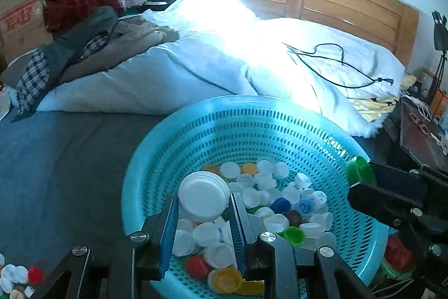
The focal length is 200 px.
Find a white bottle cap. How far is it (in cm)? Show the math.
Pixel: (203, 197)
Endpoints: (195, 221), (210, 172)
Apparent span = sqrt((210 - 195)^2 + (221 - 172)^2) = 51 px
Actual span ≈ 3.1 cm
Depth = focal length * actual span / apparent span = 200 * 3.1 / 51 = 12.2 cm
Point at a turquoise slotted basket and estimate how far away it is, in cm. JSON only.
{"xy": [233, 125], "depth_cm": 35.3}
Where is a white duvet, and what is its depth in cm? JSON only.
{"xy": [233, 66], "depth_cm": 44.7}
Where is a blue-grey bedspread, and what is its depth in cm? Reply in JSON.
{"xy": [39, 173], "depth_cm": 33.5}
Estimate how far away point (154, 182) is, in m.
0.25
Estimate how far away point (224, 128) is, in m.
0.35
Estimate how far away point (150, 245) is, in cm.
7.5
